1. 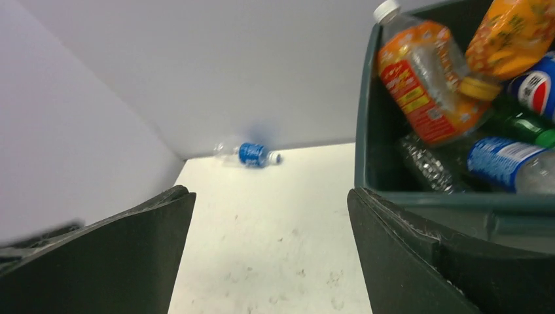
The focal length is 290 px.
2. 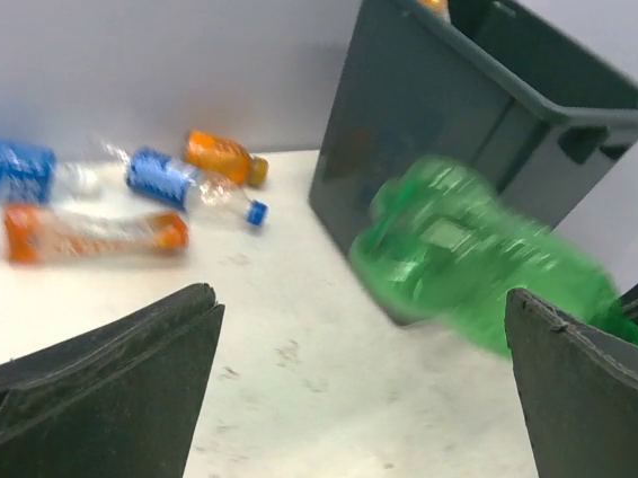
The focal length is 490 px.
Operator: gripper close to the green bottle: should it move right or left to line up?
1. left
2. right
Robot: 2.
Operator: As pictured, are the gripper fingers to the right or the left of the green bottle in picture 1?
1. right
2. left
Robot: 2.
